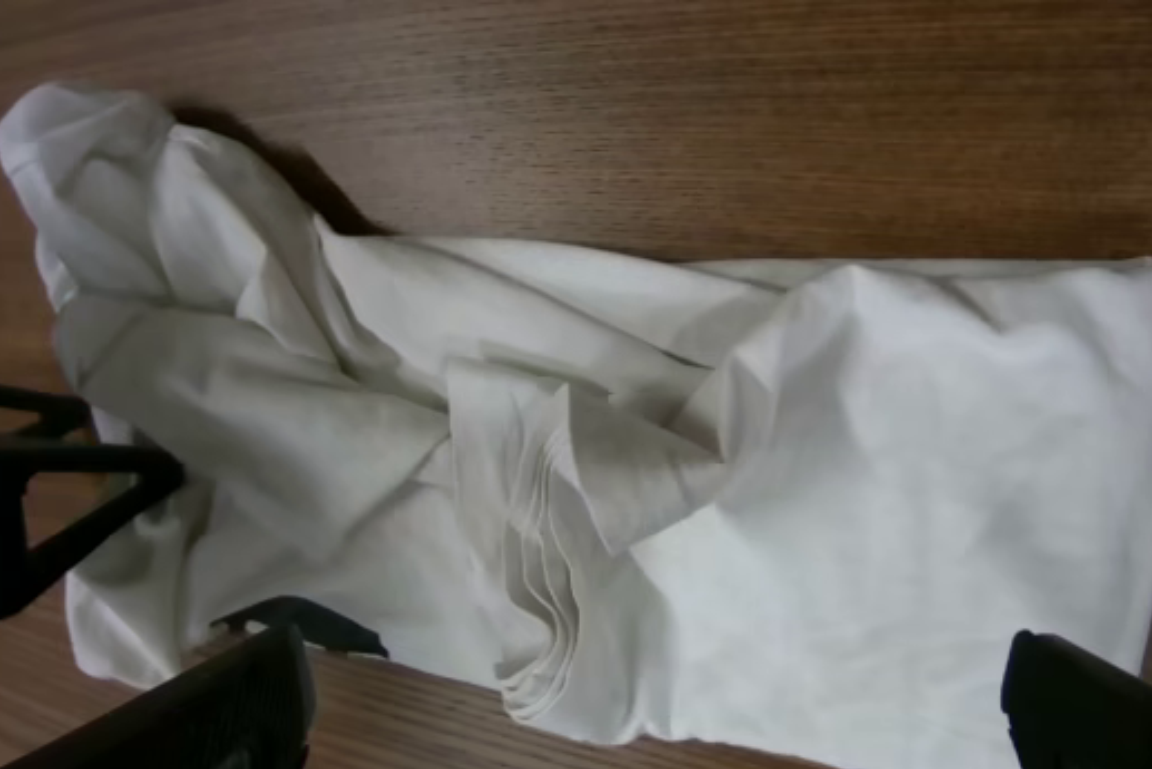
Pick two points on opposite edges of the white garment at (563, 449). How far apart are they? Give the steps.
Actual size ≈ 16.0 cm
Endpoints: (521, 721), (595, 252)
Size in the image = √((595 - 521)² + (721 - 252)²) = 475 px
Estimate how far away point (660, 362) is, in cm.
24.2
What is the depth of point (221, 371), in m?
0.272
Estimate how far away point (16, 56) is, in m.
0.318
